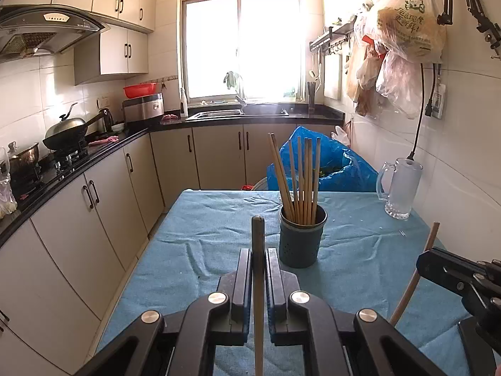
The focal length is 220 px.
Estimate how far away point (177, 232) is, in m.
0.470
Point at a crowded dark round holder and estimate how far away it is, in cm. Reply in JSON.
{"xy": [301, 242], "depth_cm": 35.0}
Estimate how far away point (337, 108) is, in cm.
148.2
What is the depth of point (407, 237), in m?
0.435
